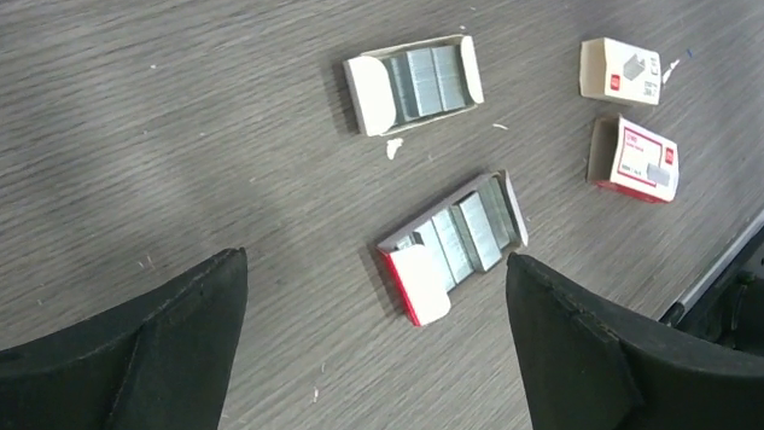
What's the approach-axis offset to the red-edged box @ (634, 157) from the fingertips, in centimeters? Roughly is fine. approximately 13 cm
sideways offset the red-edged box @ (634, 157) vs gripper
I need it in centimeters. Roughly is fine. right: 14 cm
